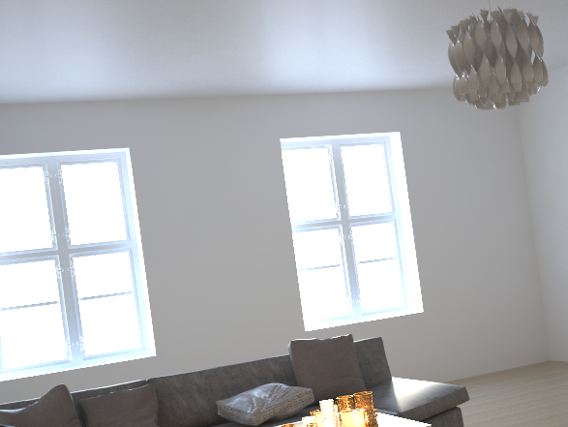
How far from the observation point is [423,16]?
18.8 ft

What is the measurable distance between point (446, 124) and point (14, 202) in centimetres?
396

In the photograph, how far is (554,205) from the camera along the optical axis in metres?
8.11

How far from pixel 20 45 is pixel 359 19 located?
2095 mm

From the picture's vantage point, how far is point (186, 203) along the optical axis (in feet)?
24.0

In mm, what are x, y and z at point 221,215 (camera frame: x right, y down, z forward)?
(-529, 19, 7395)

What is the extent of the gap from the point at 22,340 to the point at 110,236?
42.4 inches

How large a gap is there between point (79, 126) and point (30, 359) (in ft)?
6.22

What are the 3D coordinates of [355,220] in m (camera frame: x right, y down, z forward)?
(0.67, 0.06, 8.04)

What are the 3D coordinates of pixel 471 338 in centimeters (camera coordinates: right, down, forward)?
(180, 120, 809)

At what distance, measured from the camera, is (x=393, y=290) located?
8.14 m

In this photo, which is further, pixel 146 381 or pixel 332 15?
pixel 332 15

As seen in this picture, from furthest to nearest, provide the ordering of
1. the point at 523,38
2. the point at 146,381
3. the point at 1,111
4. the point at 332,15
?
the point at 1,111
the point at 332,15
the point at 146,381
the point at 523,38

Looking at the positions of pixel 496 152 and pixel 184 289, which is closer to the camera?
pixel 184 289

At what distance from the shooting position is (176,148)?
7.33 meters

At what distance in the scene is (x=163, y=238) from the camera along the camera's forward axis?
7206 mm

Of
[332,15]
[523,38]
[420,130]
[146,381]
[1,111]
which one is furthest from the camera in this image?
[420,130]

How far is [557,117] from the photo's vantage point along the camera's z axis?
796 centimetres

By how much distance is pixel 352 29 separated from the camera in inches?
230

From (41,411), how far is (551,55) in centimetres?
514

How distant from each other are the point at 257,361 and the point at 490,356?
150 inches

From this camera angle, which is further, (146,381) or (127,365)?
(127,365)

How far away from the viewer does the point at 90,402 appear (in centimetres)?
459
